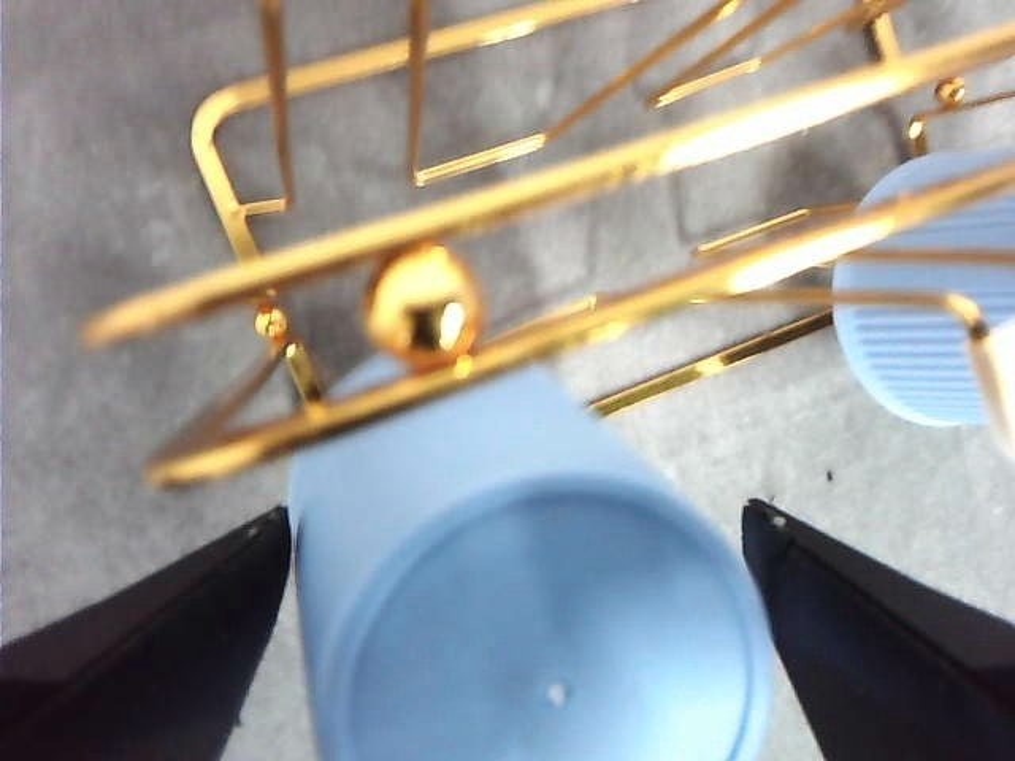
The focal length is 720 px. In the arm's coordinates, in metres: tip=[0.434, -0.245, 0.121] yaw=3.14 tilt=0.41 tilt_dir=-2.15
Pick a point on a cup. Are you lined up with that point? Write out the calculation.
Cup: at (524, 619)
Going straight down, the gripper lands at: (519, 526)
Offset right in the picture ≈ -0.008 m
Offset up in the picture ≈ -0.004 m
Picture right, in the arm's axes = (cos(yaw), sin(yaw)) = (cos(3.14), sin(3.14)) = (-1.000, 0.002)
Picture up, in the arm's axes = (-sin(yaw), cos(yaw)) = (-0.002, -1.000)
Move = offset right * picture right + offset up * picture up = -0.008 * (-1.000, 0.002) + (-0.004) * (-0.002, -1.000) = (0.008, 0.004) m
Goal = tip + move = (0.434, -0.245) + (0.008, 0.004) = (0.442, -0.241) m
Distance to move = sqrt(0.008^2 + 0.004^2) = 0.009 m
Lined up (within 0.02 m)? 0.009 < 0.02, so yes
